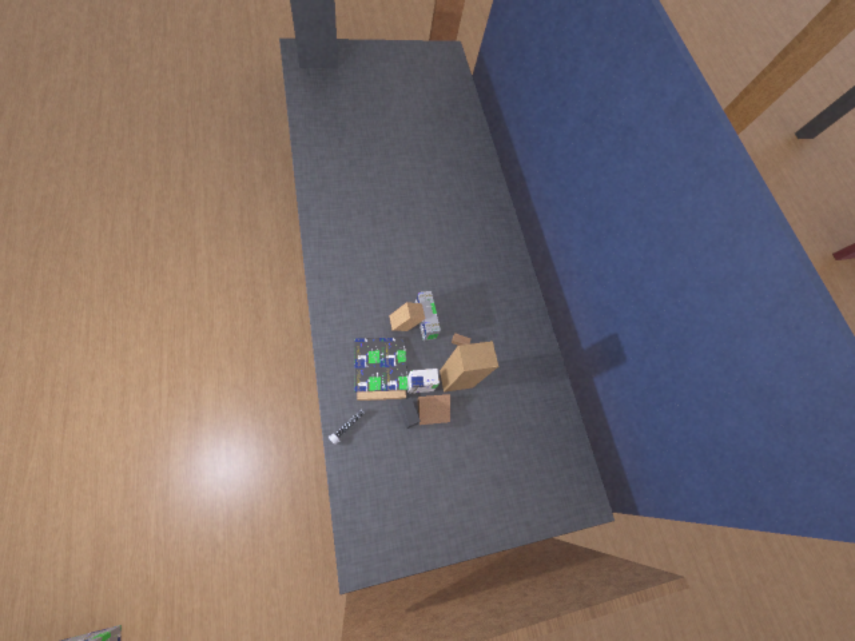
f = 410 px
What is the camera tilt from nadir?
23°
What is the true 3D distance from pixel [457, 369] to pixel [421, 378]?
11.2 centimeters
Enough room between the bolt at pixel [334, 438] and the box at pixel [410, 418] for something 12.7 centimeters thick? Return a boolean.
false
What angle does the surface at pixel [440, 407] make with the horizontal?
31°
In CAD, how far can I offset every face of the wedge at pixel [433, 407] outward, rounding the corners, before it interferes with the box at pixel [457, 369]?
1.3 centimeters
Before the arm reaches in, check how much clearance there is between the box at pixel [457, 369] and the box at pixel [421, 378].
2.6 centimeters
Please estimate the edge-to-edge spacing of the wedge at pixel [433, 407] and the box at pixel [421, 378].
1.8 centimeters
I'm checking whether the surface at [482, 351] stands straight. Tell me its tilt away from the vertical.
90°
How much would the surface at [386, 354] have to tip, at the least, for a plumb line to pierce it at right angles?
10°
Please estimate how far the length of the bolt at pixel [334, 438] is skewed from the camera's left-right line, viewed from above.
46°
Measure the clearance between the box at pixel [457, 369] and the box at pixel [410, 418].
9.7 centimeters
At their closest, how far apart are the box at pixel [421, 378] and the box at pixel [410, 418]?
2.1 centimeters
